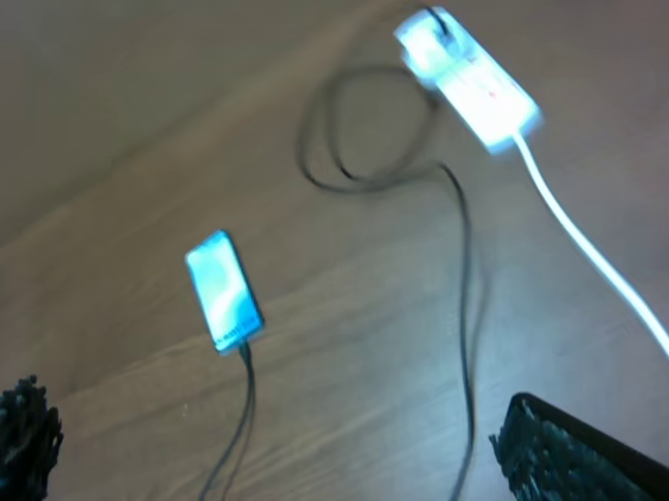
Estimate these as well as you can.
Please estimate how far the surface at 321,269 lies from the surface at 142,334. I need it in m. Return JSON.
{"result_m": 0.290}

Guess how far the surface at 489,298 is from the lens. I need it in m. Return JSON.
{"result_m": 0.466}

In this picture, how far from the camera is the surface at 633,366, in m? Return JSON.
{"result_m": 0.405}

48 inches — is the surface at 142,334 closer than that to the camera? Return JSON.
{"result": true}

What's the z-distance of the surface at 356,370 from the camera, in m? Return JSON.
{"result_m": 0.494}

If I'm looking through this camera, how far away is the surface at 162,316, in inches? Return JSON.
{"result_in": 24.7}

